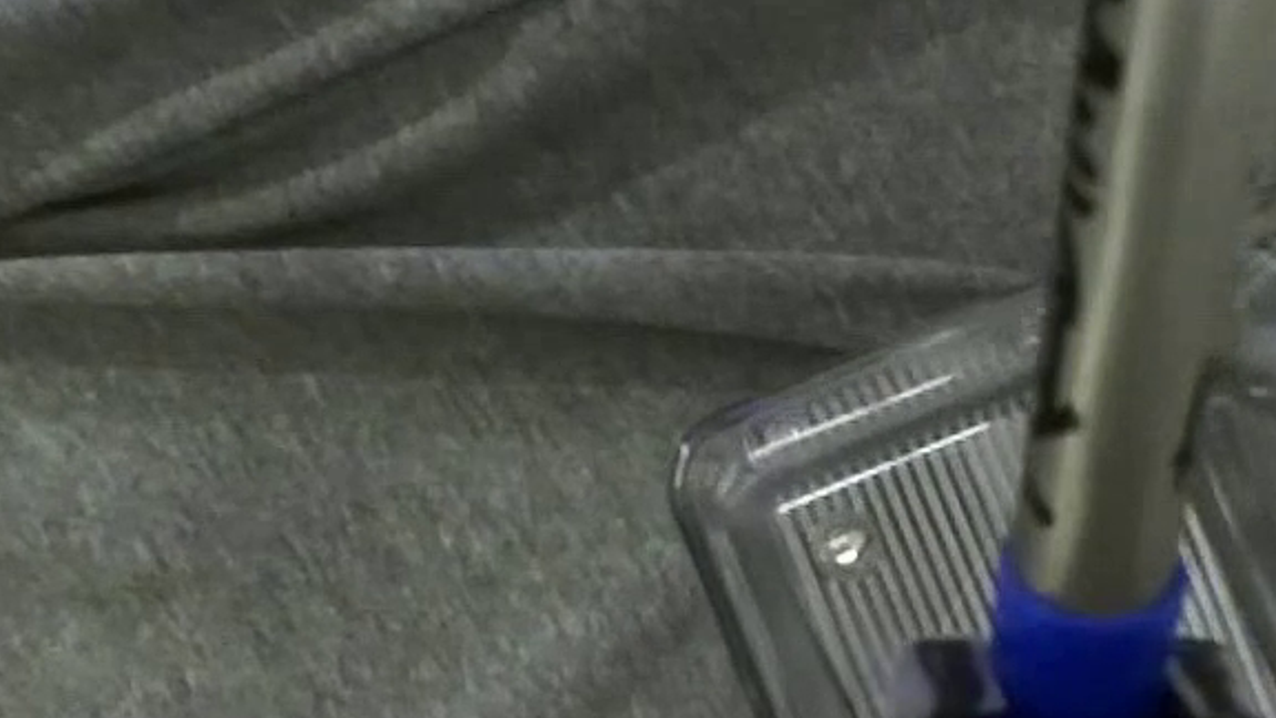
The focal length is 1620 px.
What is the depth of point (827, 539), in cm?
30.6
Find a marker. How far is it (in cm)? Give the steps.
Location: (1177, 198)
Edges: (1050, 312), (1226, 347)
Size in the image = √((1226 − 1050)² + (347 − 312)²) = 179 px
Actual size ≈ 1.5 cm
Depth = focal length × actual size / size in the image = 1620 × 1.5 / 179 = 13.6 cm
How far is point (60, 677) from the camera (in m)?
0.308
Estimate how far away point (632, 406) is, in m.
0.310
